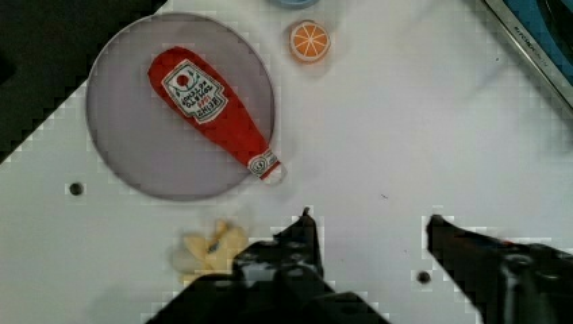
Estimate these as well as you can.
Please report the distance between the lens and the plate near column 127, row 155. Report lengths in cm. Close to 53.7cm.
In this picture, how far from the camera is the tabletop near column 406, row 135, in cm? Its depth is about 55.0cm.
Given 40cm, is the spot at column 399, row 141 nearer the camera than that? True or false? false
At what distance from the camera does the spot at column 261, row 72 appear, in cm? 52.8cm.
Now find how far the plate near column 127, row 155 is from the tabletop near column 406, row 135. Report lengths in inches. Somewhere around 14.3in.
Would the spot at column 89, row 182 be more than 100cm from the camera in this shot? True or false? false
